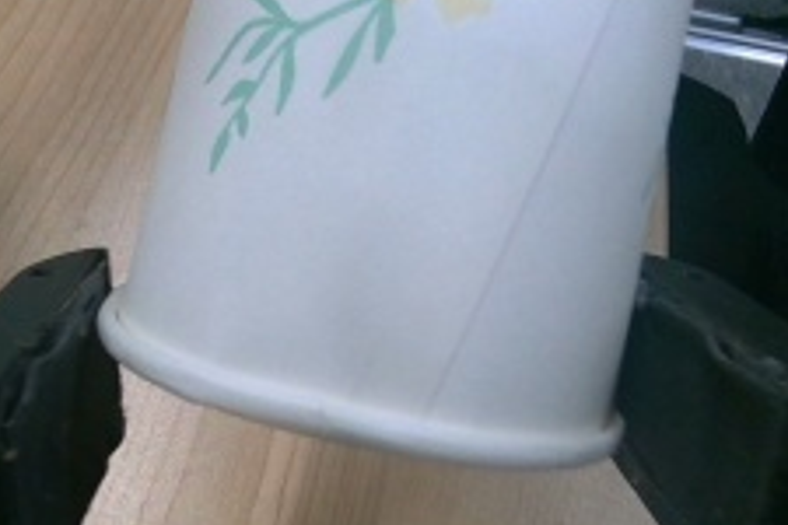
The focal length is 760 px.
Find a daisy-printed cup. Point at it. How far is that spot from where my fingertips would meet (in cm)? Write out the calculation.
Where the fingertips would meet: pixel (376, 362), depth: about 11.4 cm
Daisy-printed cup: pixel (376, 295), depth: about 7.3 cm
Forward = object depth - fingertip depth = 7.3 - 11.4 = -4.1 cm
Right of the fingertips: about -0.3 cm
Down from the fingertips: about -0.9 cm
Straight-line distance = sqrt(forward^2 + right^2 + down^2) = sqrt((-4.1)^2 + (-0.3)^2 + (-0.9)^2) = 4.2 cm
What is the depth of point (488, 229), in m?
0.07
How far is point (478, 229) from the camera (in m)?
0.07
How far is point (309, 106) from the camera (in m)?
0.07
